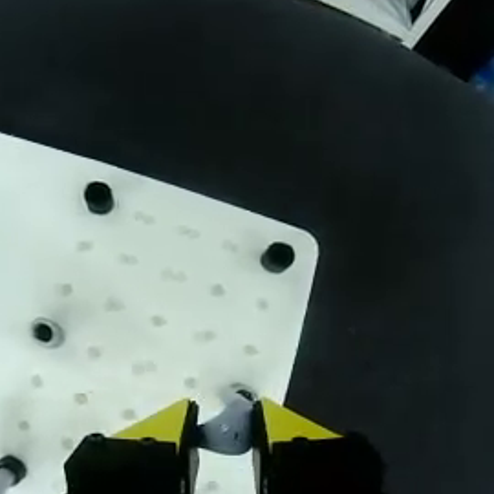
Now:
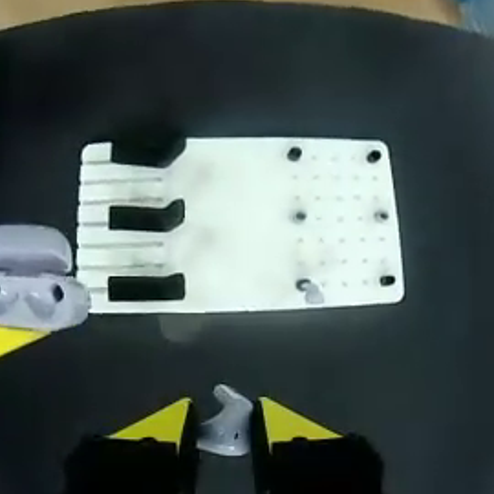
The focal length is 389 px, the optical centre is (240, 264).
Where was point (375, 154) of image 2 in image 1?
[283, 254]
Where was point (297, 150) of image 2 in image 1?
[103, 192]
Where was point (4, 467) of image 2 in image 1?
out of view
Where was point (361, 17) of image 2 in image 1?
[359, 32]
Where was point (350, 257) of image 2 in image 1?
hidden
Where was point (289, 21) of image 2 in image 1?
[237, 0]
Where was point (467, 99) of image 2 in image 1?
out of view
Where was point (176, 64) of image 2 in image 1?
[29, 15]
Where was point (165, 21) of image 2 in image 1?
out of view
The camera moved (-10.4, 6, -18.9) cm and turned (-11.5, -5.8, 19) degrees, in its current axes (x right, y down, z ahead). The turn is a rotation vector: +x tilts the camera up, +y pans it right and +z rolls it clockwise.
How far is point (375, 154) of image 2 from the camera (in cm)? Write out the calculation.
Same point in image 1: (283, 254)
Lens distortion: too large to triangulate
Depth ≈ 34.4 cm
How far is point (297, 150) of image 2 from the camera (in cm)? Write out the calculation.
Same point in image 1: (103, 192)
Lens distortion: too large to triangulate
Depth ≈ 33.6 cm
